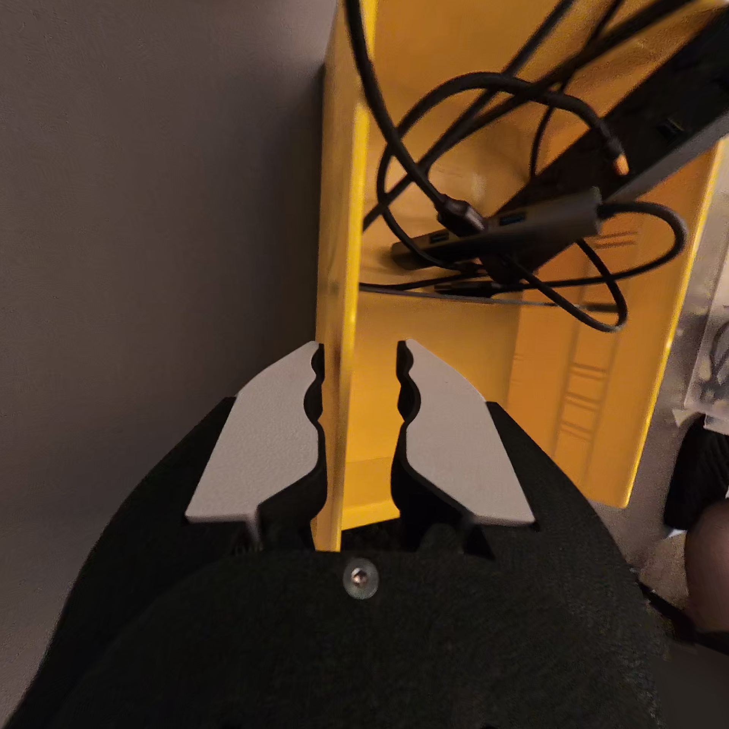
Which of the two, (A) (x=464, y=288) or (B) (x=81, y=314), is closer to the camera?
(B) (x=81, y=314)

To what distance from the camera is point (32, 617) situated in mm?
184

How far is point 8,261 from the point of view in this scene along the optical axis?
0.148 metres

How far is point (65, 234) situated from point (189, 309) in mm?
63

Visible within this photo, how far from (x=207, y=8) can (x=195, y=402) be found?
20.9cm

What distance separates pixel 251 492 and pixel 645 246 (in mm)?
261

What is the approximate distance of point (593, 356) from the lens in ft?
0.733

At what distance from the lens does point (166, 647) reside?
0.137ft

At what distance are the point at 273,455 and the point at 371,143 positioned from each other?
0.206m

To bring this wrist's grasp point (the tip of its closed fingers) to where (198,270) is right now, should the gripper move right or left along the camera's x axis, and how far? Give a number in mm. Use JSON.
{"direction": "left", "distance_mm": 95}

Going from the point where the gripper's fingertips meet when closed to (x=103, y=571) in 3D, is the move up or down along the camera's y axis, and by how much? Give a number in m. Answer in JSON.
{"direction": "down", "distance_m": 0.044}

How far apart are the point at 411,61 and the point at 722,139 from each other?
0.569 ft

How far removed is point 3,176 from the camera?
0.464ft

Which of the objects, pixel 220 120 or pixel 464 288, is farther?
pixel 464 288

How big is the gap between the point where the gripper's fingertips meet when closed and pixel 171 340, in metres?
0.118

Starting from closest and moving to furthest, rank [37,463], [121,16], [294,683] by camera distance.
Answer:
[294,683] → [121,16] → [37,463]

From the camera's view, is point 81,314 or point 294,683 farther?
point 81,314

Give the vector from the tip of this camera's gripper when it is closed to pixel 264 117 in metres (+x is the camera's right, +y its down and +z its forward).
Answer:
(-0.056, -0.131, 0.029)

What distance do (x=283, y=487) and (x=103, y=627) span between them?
0.107 ft

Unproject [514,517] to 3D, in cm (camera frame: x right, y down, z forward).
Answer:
(3.1, 3.1, 6.3)

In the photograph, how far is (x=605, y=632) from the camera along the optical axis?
0.047 metres

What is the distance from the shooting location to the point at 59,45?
139 mm

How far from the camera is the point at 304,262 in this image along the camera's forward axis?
0.198 metres

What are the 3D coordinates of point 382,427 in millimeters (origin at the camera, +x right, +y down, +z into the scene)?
(14, 51, 245)

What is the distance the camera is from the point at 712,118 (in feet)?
0.464

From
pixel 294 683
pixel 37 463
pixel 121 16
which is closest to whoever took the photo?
pixel 294 683

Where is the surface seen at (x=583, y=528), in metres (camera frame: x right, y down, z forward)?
(0.044, 0.033, 0.061)
